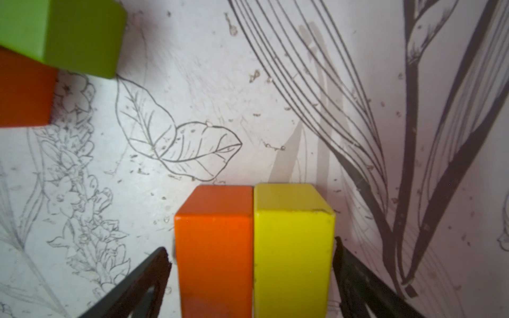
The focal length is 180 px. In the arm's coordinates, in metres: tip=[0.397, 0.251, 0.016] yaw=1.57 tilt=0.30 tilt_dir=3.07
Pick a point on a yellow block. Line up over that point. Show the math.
Yellow block: at (294, 215)
Where the gripper would land: (251, 257)
Error right in the picture ~ 0.015 m
Error up in the picture ~ 0.035 m
Picture right, in the arm's axes = (cos(yaw), sin(yaw)) = (cos(1.57), sin(1.57)) = (0.001, 1.000)
Picture up, in the arm's axes = (-sin(yaw), cos(yaw)) = (-1.000, 0.001)
Move = error right * picture right + error up * picture up = 0.015 * (0.001, 1.000) + 0.035 * (-1.000, 0.001) = (-0.035, 0.015) m
Goal = tip + move = (0.397, 0.251) + (-0.035, 0.015) = (0.362, 0.266) m
Distance to move = sqrt((-0.035)**2 + 0.015**2) = 0.038 m
Lined up to begin with (within 0.02 m)? 0.038 >= 0.02, so no
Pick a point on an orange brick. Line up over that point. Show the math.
Orange brick: at (214, 215)
Where the gripper would land: (251, 257)
Error right in the picture ~ -0.014 m
Error up in the picture ~ 0.034 m
Picture right, in the arm's axes = (cos(yaw), sin(yaw)) = (cos(1.57), sin(1.57)) = (0.001, 1.000)
Picture up, in the arm's axes = (-sin(yaw), cos(yaw)) = (-1.000, 0.001)
Move = error right * picture right + error up * picture up = -0.014 * (0.001, 1.000) + 0.034 * (-1.000, 0.001) = (-0.034, -0.014) m
Goal = tip + move = (0.397, 0.251) + (-0.034, -0.014) = (0.363, 0.237) m
Distance to move = sqrt((-0.034)**2 + (-0.014)**2) = 0.037 m
Lined up to begin with (within 0.02 m)? 0.037 >= 0.02, so no
